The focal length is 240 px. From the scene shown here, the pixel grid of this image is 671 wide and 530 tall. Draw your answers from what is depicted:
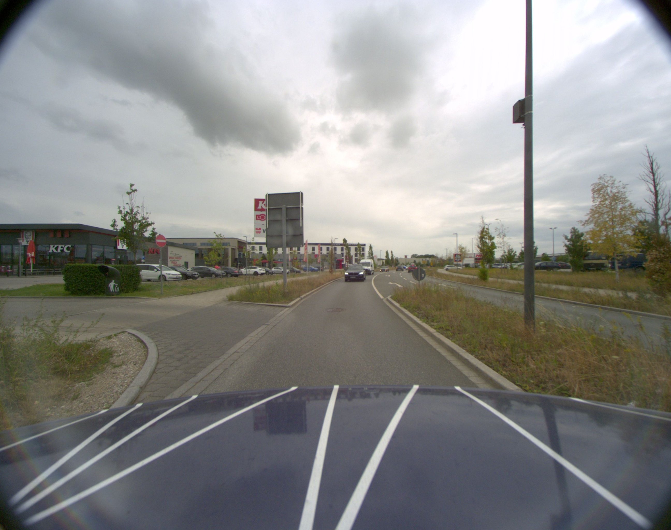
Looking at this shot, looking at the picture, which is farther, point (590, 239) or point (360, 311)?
point (590, 239)

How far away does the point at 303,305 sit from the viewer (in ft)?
32.8

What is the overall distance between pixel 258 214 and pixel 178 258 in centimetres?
2259

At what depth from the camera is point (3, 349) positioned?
10.4 feet

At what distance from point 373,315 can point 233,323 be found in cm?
429

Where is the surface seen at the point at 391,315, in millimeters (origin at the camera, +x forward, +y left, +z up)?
(7571, -1742, -1549)

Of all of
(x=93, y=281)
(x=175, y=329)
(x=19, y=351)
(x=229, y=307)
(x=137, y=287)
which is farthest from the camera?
(x=137, y=287)

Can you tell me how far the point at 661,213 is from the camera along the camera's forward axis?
7.85 meters

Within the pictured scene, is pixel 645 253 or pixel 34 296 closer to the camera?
pixel 645 253

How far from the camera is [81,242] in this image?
3147cm

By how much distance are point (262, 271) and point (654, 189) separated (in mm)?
38544

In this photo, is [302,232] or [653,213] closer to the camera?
[653,213]

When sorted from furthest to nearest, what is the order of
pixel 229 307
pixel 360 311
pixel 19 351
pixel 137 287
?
pixel 137 287, pixel 229 307, pixel 360 311, pixel 19 351

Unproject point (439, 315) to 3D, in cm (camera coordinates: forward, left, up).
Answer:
(680, -296, -139)

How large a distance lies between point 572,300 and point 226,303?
14.5m

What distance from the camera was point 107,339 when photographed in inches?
205

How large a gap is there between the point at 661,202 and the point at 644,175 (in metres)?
1.05

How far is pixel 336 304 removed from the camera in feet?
32.7

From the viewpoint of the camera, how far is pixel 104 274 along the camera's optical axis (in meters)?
10.5

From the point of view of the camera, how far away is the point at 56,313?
25.3 feet

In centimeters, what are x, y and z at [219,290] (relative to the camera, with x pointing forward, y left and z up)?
(1437, 714, -138)

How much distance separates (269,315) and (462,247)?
1881 inches

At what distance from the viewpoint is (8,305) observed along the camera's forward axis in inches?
361
